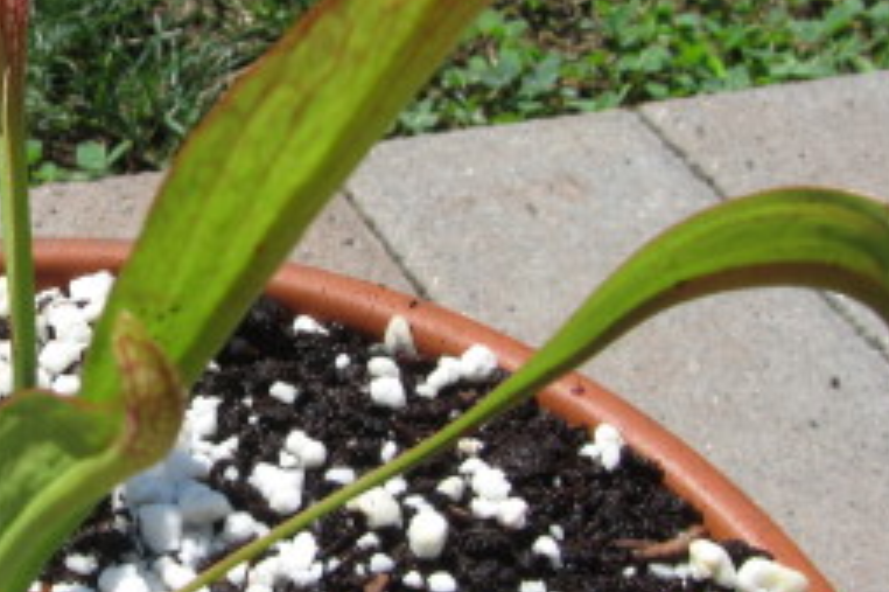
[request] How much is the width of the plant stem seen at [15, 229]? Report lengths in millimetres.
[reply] 4 mm.
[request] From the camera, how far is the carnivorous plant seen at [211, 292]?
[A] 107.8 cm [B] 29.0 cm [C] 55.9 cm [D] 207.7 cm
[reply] B
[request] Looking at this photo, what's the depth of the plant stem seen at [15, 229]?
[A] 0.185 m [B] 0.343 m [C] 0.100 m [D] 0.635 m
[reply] B
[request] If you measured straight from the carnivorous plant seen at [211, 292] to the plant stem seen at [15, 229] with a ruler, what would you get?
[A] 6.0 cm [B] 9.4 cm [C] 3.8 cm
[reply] A
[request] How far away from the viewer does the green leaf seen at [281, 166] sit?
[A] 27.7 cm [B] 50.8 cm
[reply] A
